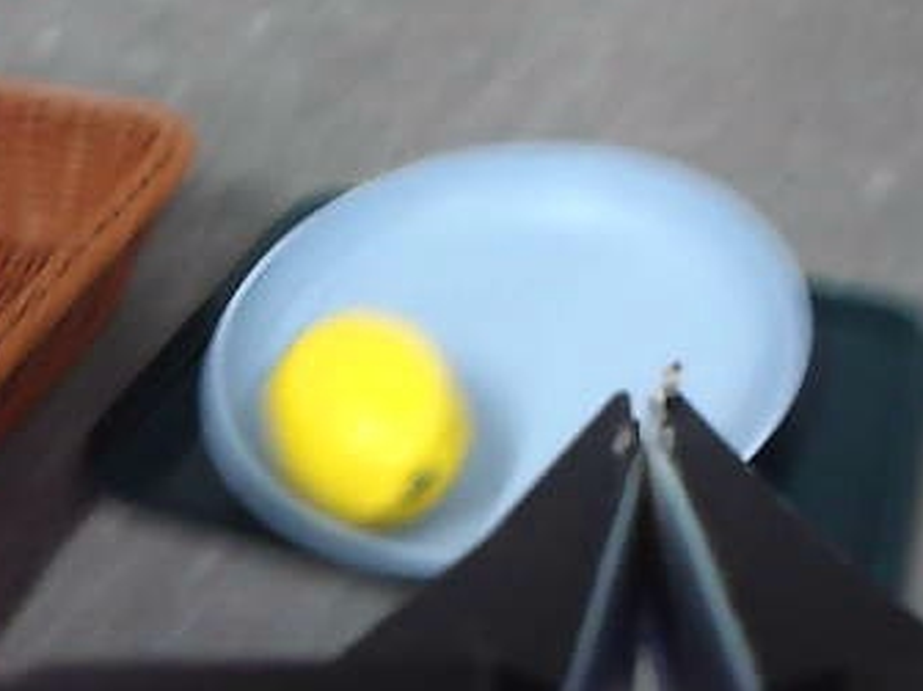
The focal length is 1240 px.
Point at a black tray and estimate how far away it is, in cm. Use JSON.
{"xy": [858, 411], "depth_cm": 42.2}
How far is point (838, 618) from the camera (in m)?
0.09
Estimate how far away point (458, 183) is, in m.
0.49
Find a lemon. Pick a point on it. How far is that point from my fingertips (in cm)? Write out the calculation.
Where the fingertips would meet: at (643, 425), depth ≈ 13.4 cm
Lemon: at (370, 417), depth ≈ 35.4 cm
Ahead = object depth − fingertip depth = 35.4 − 13.4 = 22.0 cm
Right of the fingertips ≈ -7.8 cm
Down from the fingertips ≈ 4.0 cm
Distance = √(ahead² + right² + down²) = √(22.0² + (-7.8)² + 4.0²) = 23.7 cm
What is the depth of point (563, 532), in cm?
9.7
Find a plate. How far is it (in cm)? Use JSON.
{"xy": [571, 273], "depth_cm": 46.8}
